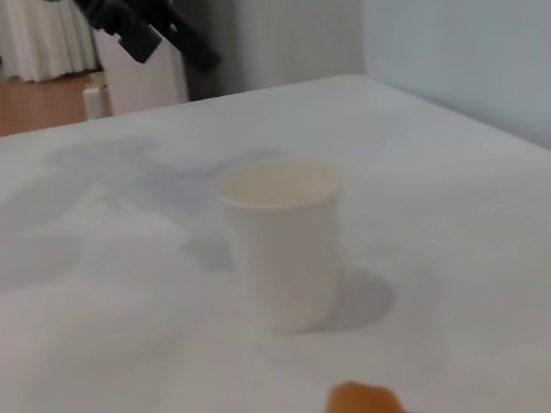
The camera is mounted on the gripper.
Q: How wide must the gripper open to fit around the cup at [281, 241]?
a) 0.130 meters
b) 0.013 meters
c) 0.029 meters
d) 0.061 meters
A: d
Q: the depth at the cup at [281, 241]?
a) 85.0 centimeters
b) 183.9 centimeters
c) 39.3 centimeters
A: c
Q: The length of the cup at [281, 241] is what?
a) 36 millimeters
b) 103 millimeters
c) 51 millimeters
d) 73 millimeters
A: b
